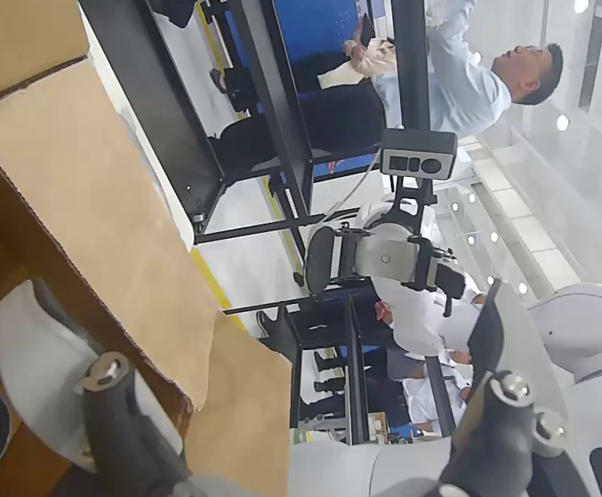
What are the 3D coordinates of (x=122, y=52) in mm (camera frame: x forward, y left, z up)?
(916, 437, 481)

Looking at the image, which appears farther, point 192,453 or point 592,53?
point 592,53

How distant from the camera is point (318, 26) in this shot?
2.585 metres

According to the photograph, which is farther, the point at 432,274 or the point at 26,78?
the point at 432,274

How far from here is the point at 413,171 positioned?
341 mm

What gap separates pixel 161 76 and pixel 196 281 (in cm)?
97.9

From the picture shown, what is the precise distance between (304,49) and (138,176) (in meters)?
2.793

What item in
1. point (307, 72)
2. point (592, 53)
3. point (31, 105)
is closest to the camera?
point (31, 105)

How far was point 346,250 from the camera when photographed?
1.115ft

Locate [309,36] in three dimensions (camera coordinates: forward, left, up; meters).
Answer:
(2.629, -0.060, 1.496)

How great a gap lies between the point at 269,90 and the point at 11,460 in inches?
31.13

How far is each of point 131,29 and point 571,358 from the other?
1.191 meters

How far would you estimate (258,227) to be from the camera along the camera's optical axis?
1.069 metres

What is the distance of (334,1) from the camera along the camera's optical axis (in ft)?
8.155

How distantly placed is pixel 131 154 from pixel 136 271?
0.083 meters

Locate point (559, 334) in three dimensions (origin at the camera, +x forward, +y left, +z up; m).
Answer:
(0.479, -0.357, -0.118)

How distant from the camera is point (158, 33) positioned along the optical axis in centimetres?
111.1

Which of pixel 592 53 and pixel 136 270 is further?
pixel 592 53

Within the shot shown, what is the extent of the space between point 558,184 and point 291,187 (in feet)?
19.280

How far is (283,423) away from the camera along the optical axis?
0.352 meters

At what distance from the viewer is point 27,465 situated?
0.253m

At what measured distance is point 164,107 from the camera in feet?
3.551

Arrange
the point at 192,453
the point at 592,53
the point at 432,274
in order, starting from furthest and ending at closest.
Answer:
1. the point at 592,53
2. the point at 432,274
3. the point at 192,453
